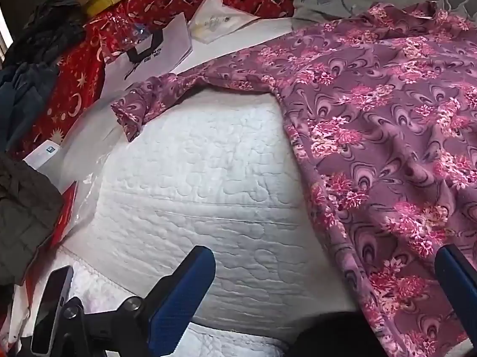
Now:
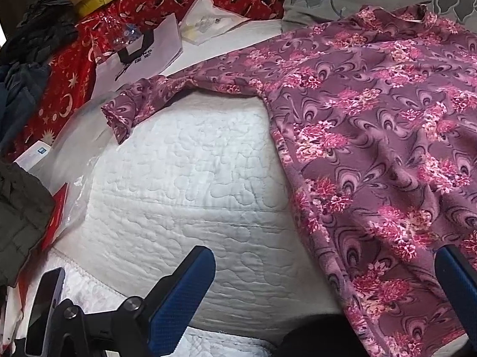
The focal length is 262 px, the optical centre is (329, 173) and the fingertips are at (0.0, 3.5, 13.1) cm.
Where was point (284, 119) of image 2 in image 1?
[298, 114]
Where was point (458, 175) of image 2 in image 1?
[473, 170]
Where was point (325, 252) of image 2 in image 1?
[342, 248]
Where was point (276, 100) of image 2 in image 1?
[289, 95]
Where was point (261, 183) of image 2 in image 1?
[275, 179]
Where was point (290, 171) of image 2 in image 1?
[306, 166]
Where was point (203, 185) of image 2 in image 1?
[216, 182]
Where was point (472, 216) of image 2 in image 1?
out of view
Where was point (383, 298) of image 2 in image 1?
[398, 295]
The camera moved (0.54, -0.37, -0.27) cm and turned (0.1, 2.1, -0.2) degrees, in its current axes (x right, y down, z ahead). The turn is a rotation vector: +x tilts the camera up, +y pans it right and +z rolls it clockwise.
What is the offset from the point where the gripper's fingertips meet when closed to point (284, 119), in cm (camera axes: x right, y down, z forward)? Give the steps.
Match in image 1: (298, 114)
Lens distortion: small
With the camera's turn undone = (298, 114) rotated by (-0.1, -2.1, 0.2) degrees = (288, 114)
Shift in y = 114 - 119 = -5 px, too small to triangulate
Estimated depth ~ 28.8 cm
Right of the camera ~ -5.0 cm
Down from the camera ~ -6.1 cm
From the fingertips = (right, down, depth) - fingertips = (-5.0, -6.1, 28.8) - (0.0, 3.5, 13.1) = (-5.0, -9.6, 15.7) cm
Between the fingers? no
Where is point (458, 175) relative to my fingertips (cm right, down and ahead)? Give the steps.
Match in image 1: (473, 170)
Lens distortion: too large to triangulate
Estimated depth ~ 24.3 cm
Right of the camera ~ 13.1 cm
Down from the camera ~ 0.2 cm
From the fingertips = (right, down, depth) - fingertips = (13.1, 0.2, 24.3) - (0.0, 3.5, 13.1) = (13.1, -3.3, 11.2) cm
Between the fingers? no
